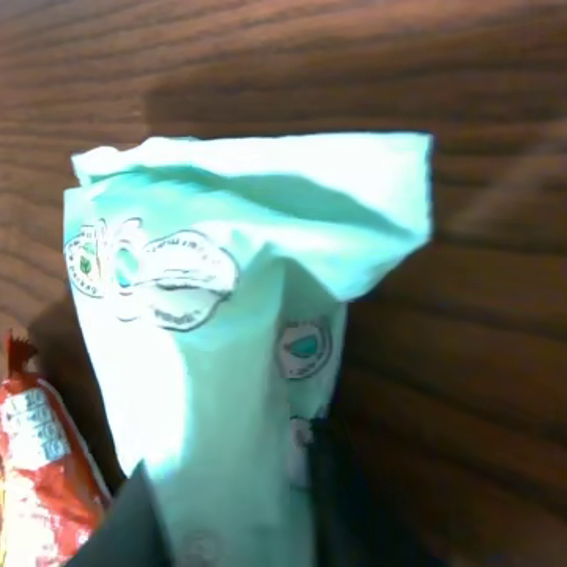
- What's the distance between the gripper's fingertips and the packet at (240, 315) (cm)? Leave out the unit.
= 3.9
